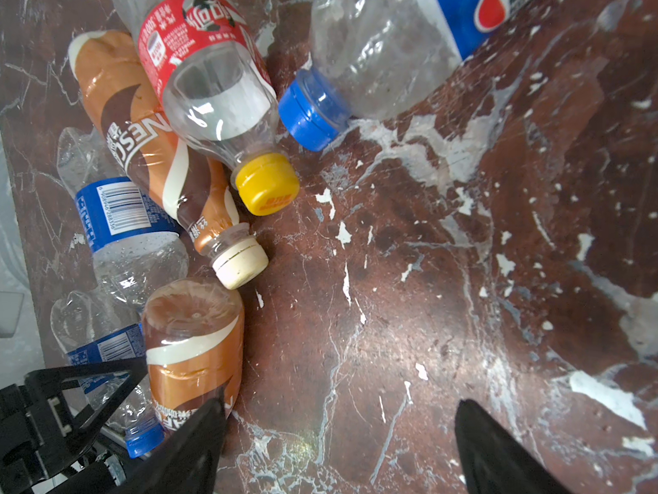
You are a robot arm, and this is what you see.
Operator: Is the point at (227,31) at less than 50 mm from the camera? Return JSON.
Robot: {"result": false}
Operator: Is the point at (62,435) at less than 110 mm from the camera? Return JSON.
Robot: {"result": false}
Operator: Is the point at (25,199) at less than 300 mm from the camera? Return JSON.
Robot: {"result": false}
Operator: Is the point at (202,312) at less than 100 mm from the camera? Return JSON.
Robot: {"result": false}
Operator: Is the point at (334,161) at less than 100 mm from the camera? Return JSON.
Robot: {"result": false}
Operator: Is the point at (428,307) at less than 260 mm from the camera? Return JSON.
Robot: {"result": true}
